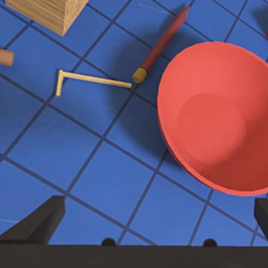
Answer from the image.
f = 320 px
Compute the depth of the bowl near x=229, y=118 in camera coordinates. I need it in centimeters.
It's roughly 26.1 cm from the lens.
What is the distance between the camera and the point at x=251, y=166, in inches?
Its depth is about 9.6 in.
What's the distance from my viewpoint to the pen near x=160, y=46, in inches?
It's 10.3 in away.
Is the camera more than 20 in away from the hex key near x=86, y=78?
no
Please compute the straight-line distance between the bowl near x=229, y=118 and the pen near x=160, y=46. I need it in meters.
0.084 m
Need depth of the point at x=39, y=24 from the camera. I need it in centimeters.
The camera is 24.8 cm from the point at x=39, y=24.
